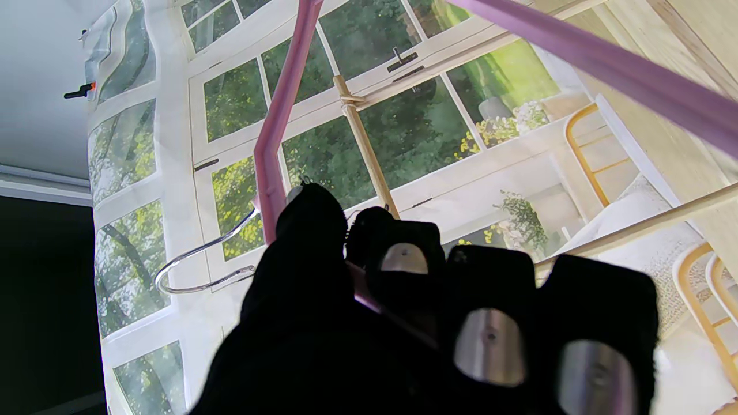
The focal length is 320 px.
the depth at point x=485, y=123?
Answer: around 61.4 cm
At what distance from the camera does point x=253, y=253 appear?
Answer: around 63.6 cm
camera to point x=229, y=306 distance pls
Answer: around 61.7 cm
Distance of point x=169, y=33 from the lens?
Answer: around 90.0 cm
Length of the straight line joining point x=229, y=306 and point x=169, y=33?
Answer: around 81.7 cm
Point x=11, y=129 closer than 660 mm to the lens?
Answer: nope
